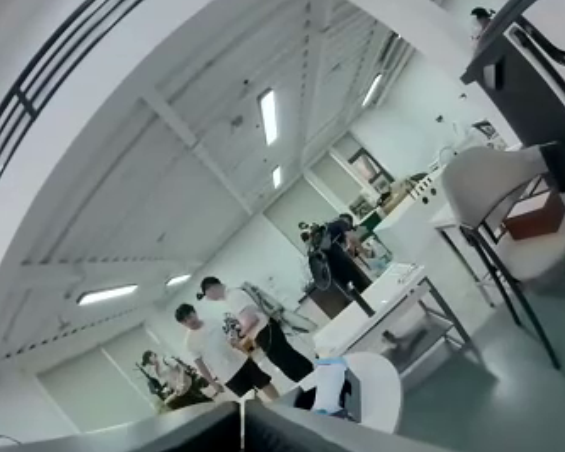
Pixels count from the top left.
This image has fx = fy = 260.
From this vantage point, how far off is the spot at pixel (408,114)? about 6.244 m
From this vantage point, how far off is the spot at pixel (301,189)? about 6.470 m
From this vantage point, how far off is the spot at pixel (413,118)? about 6.224 m
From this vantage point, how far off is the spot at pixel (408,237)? about 3.873 m
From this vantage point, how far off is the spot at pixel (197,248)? about 6.078 m
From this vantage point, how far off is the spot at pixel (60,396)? about 2.507 m
